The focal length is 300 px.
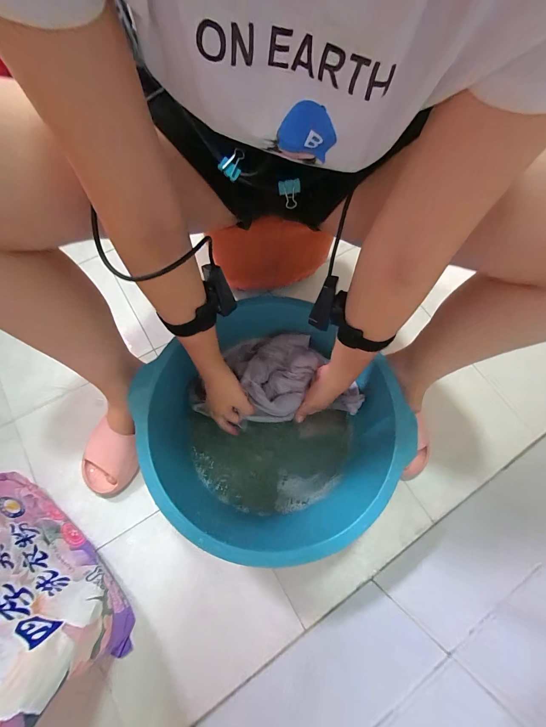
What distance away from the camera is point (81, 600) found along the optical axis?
16.46 inches

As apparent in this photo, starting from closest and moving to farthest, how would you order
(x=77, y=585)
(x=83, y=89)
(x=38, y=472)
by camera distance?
(x=83, y=89)
(x=77, y=585)
(x=38, y=472)

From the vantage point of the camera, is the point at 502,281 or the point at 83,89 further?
the point at 502,281

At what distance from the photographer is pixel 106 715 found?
448 mm

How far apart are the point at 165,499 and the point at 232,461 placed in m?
0.17

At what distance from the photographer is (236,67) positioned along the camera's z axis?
0.19 m

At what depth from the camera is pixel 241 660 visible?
0.49 metres

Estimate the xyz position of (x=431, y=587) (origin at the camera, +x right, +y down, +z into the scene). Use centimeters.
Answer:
(22.5, 31.8, 42.5)

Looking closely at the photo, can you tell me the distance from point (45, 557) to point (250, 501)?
0.31 metres

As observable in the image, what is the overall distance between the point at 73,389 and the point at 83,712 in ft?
1.67

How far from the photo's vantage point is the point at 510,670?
0.27 m

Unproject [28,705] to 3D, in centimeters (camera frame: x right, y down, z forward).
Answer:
(-24.1, 33.8, 29.6)

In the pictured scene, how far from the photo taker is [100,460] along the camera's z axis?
52.2 cm

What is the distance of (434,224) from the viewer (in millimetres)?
252

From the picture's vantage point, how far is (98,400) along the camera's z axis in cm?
61.8

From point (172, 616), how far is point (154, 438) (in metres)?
0.33

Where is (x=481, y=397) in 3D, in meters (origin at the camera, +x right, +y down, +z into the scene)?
(0.447, 0.073, 0.644)

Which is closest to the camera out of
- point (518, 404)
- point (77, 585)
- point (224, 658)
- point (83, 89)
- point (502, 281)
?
point (83, 89)

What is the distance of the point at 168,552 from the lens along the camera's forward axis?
0.53m

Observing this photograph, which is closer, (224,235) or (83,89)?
(83,89)

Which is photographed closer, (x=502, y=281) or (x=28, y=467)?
(x=502, y=281)

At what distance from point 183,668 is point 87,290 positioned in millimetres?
605

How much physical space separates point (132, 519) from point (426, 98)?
66.9cm
